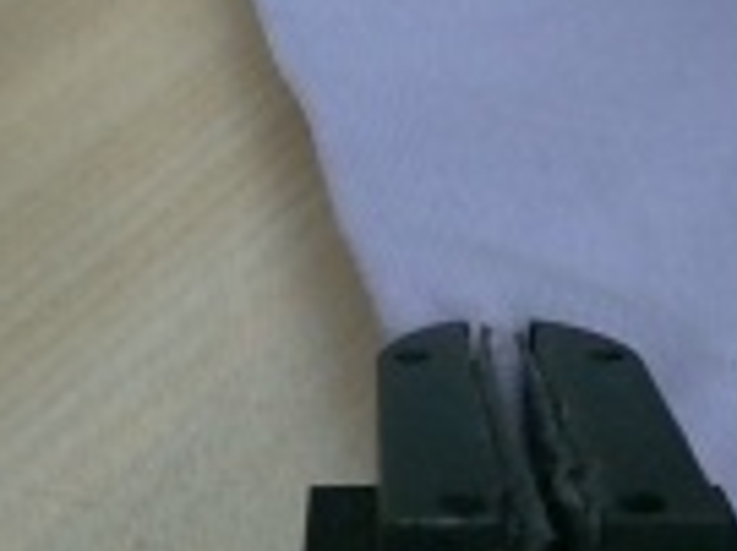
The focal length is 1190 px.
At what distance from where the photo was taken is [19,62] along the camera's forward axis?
0.498 feet

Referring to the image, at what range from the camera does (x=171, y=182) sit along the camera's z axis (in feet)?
0.476

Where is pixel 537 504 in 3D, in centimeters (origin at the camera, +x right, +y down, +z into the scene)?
(1.3, 1.7, 8.9)

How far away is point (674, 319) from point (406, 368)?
40mm

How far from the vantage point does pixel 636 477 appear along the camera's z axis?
0.079 meters

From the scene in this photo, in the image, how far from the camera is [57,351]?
5.25 inches

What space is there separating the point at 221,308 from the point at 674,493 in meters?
0.072

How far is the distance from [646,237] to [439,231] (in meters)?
0.024

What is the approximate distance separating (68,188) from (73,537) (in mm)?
43

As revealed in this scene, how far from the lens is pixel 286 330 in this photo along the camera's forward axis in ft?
0.449

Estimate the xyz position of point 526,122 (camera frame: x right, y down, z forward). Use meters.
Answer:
(0.019, -0.018, 0.142)

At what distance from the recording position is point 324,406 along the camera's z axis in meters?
0.132

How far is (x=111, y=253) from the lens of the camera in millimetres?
140

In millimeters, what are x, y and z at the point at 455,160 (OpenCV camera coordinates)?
(10, -13, 135)

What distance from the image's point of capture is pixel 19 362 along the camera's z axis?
0.435 ft

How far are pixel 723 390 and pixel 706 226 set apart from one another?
24 mm

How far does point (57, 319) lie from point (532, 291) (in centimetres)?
5.4

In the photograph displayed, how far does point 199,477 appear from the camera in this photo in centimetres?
12.8
